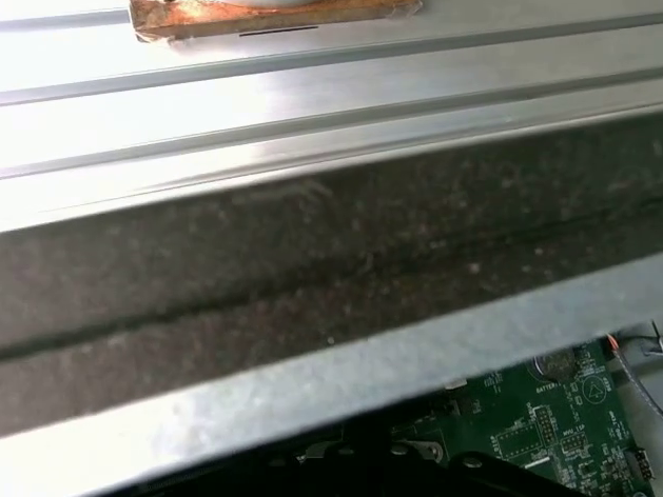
[INFO] Distance (the surface at [16, 195], the surface at [180, 50]) (inches): 4.3
[INFO] Distance (the surface at [626, 416], the slatted table at pixel [312, 90]) (inches): 9.2
[INFO] Distance (the surface at [643, 336], the surface at [193, 148]) (inches): 10.2
[INFO] Distance (the surface at [345, 34], the surface at [621, 484]) (inches): 10.4
[INFO] farther from camera (the surface at [626, 416] vs the surface at [345, 34]): surface at [345, 34]
[INFO] greater camera distance (the surface at [621, 484], the surface at [180, 50]): surface at [180, 50]
